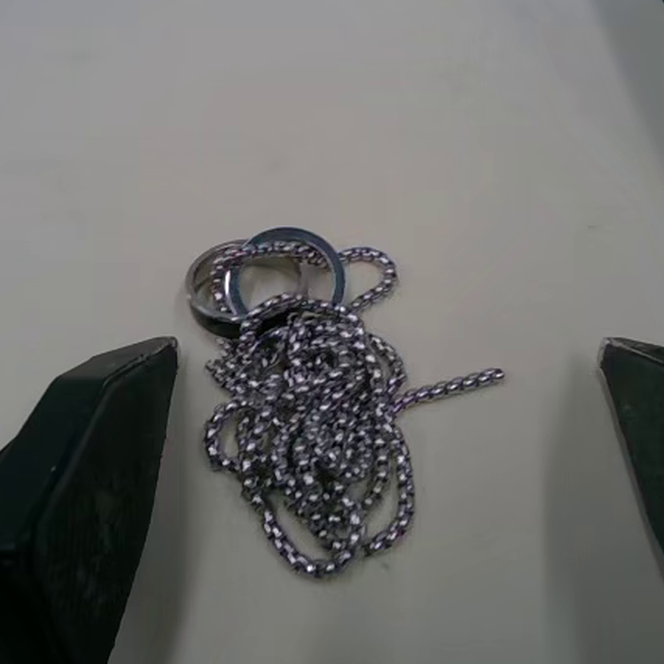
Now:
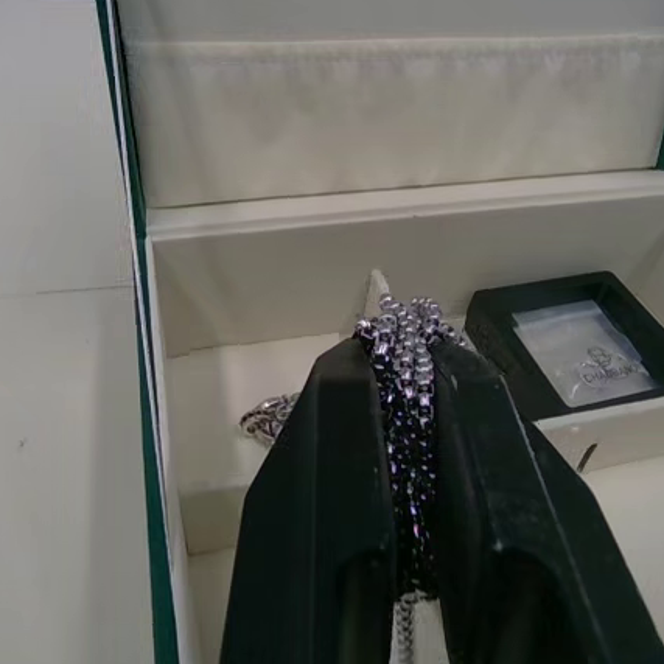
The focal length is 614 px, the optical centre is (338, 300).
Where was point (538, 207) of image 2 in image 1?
out of view
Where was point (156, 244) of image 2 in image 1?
out of view
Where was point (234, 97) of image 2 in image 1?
out of view
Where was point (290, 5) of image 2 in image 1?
out of view
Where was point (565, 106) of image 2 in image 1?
out of view
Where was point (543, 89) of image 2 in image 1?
out of view
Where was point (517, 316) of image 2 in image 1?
out of view
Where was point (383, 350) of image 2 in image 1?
on the gripper
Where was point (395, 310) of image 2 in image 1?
moved
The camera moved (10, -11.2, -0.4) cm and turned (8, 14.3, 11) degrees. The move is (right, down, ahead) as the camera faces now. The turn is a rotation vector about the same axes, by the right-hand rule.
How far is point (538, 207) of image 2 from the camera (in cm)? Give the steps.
In image 1: out of view, so can't triangulate
Estimated depth ≈ 23.0 cm
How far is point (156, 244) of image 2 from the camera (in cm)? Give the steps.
In image 1: out of view, so can't triangulate
Estimated depth ≈ 19.5 cm
